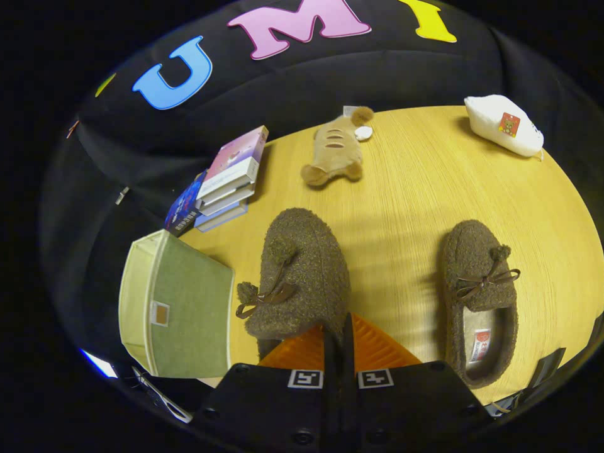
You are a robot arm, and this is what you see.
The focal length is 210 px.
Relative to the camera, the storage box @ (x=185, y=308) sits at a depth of 0.259 m.
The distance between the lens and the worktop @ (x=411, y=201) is 0.296 m.
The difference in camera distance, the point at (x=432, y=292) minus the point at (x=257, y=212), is -0.247 m.
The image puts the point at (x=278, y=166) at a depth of 0.530 m.
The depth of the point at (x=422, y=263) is 0.237 m.
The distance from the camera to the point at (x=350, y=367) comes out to 0.068 m.
